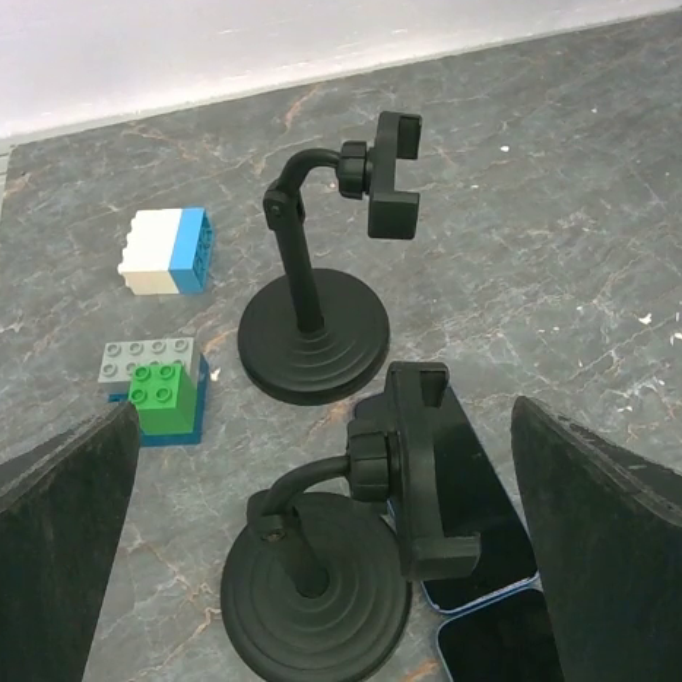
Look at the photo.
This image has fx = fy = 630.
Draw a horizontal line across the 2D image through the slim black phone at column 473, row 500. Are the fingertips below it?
no

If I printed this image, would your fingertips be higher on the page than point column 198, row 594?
yes

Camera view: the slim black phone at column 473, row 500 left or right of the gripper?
right

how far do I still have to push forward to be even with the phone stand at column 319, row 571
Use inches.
1.5

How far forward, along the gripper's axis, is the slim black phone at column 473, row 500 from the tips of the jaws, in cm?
8.7

